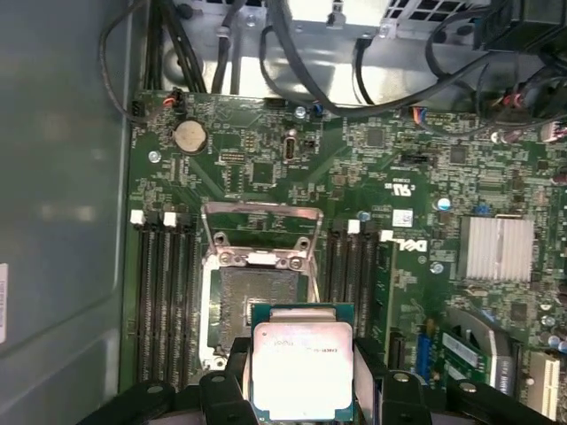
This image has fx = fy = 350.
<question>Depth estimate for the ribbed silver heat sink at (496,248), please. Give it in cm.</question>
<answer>23.2 centimetres</answer>
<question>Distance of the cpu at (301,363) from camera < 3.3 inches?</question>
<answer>Nope</answer>
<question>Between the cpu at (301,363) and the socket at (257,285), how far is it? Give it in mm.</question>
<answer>88 millimetres</answer>
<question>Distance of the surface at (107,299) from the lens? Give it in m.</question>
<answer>0.219 metres</answer>
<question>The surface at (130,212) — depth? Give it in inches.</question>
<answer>9.2 inches</answer>
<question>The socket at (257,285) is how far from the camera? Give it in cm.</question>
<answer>23.4 centimetres</answer>
